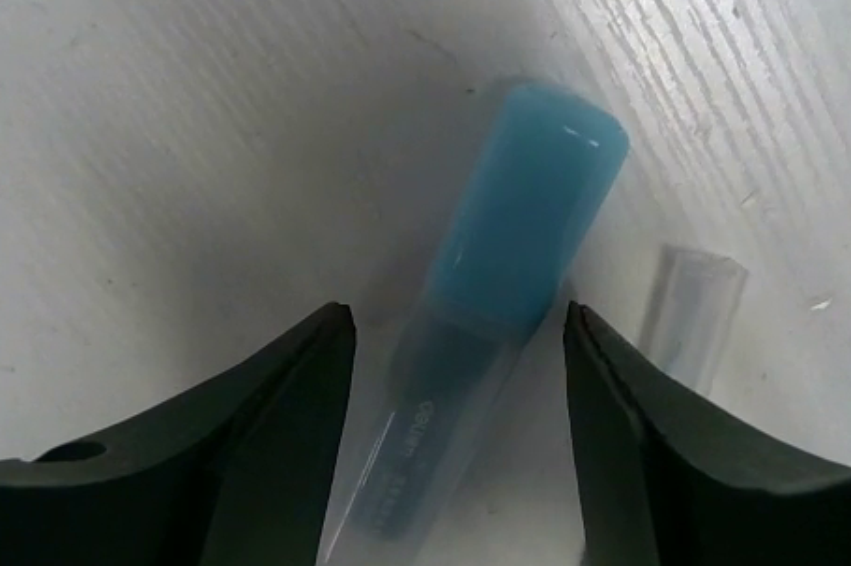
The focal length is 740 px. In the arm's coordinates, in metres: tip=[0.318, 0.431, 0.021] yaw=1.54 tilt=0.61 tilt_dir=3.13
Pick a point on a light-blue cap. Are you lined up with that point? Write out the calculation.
Light-blue cap: pixel (552, 155)
Where the gripper would land if lowered vertically: (457, 322)
Error right in the picture ≈ 0.017 m
Error up in the picture ≈ 0.036 m
Picture right, in the arm's axes = (cos(yaw), sin(yaw)) = (cos(1.54), sin(1.54)) = (0.031, 1.000)
Picture up, in the arm's axes = (-sin(yaw), cos(yaw)) = (-1.000, 0.031)
Move = error right × picture right + error up × picture up = 0.017 × (0.031, 1.000) + 0.036 × (-1.000, 0.031) = (-0.035, 0.018) m
New position = tip + move = (0.318, 0.431) + (-0.035, 0.018) = (0.283, 0.449) m
Distance to move = √((-0.035)² + 0.018²) = 0.039 m
Lined up (within 0.02 m)? 0.039 ≥ 0.02, so no
